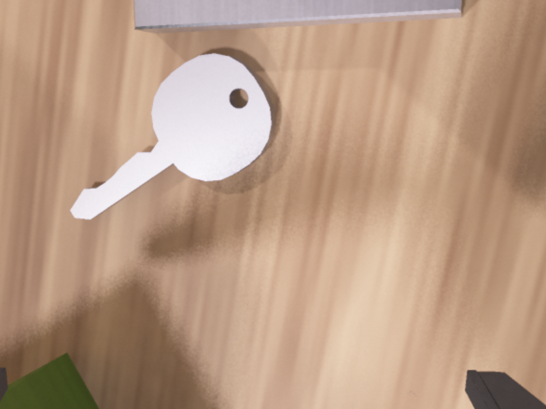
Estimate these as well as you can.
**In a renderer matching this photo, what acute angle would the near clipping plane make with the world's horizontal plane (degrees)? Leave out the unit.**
16

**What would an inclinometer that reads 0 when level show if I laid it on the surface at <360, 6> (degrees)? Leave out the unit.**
0

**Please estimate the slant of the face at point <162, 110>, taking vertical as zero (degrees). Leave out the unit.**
90

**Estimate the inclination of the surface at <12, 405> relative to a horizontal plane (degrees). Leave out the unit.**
90

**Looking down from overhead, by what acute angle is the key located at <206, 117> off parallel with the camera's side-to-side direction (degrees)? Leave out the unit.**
33

